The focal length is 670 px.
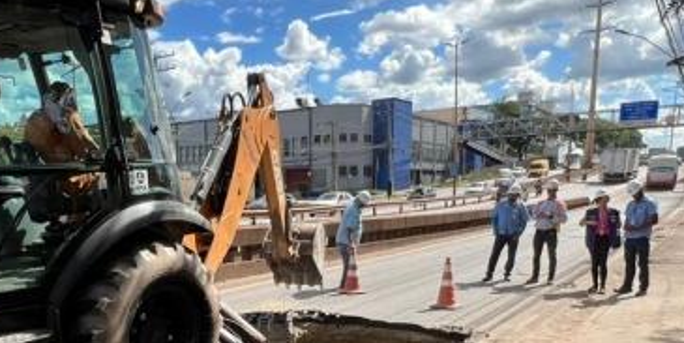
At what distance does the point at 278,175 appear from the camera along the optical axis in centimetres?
570

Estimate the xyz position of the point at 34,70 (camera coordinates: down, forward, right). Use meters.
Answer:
(-0.57, 3.59, -1.73)

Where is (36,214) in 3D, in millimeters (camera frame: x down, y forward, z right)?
(227, 3375, -1633)

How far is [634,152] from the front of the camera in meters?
56.6

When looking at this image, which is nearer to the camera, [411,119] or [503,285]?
[503,285]

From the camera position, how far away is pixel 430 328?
7561 millimetres

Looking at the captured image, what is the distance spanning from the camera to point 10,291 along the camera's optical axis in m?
3.22

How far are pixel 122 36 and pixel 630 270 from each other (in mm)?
8565

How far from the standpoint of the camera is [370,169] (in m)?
62.5

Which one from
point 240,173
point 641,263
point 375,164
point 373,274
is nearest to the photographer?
point 240,173

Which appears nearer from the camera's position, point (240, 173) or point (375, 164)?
point (240, 173)

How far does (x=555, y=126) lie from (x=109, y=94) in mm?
59856

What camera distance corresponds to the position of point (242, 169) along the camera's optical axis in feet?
16.8

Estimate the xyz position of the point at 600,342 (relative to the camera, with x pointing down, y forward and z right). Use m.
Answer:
(1.73, 7.11, 2.54)

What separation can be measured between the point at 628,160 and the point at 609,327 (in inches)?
2020

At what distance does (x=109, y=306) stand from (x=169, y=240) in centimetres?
68

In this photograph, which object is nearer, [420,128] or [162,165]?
[162,165]

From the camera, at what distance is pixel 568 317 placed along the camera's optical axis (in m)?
8.54

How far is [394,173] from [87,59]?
59439 millimetres

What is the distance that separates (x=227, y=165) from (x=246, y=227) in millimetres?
7623

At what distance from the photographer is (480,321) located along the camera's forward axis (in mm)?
8348

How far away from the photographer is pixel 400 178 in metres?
64.0

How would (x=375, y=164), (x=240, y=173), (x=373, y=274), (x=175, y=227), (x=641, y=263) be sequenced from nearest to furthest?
1. (x=175, y=227)
2. (x=240, y=173)
3. (x=641, y=263)
4. (x=373, y=274)
5. (x=375, y=164)
